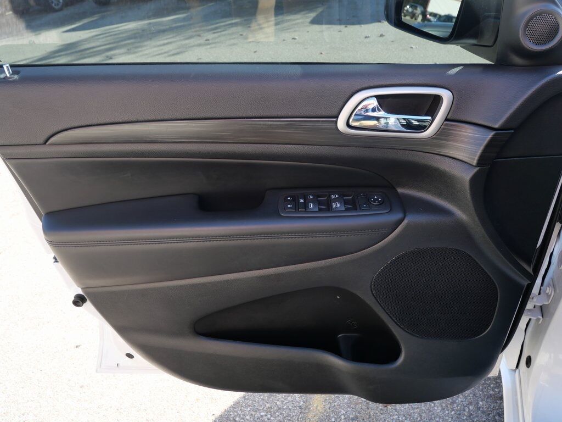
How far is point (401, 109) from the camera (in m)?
0.58
